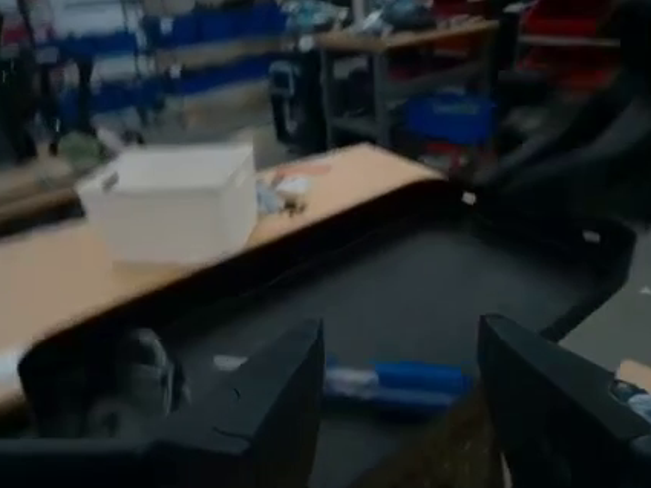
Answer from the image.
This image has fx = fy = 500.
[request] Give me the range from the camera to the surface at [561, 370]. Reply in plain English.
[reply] The range from the camera to the surface at [561, 370] is 74 mm.
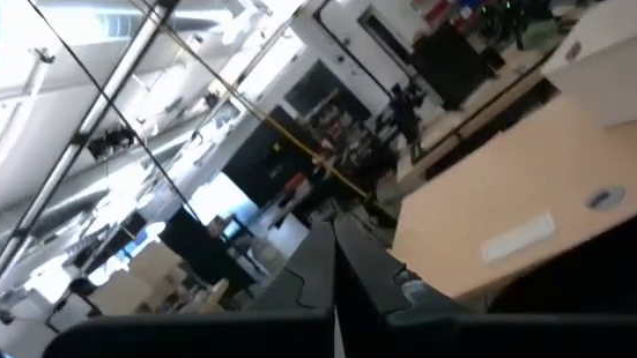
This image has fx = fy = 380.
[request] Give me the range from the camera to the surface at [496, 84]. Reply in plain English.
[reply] The range from the camera to the surface at [496, 84] is 1916 mm.
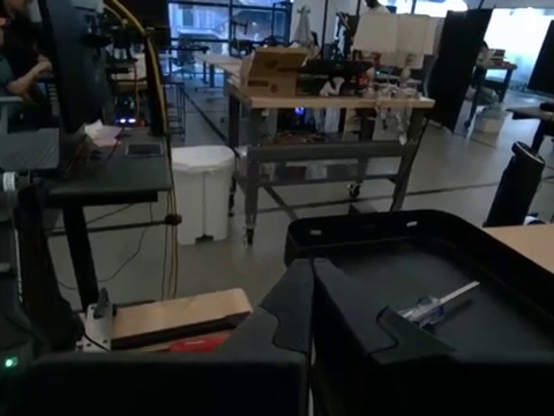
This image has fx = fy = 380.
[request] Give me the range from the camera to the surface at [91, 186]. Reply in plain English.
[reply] The range from the camera to the surface at [91, 186] is 956 mm.
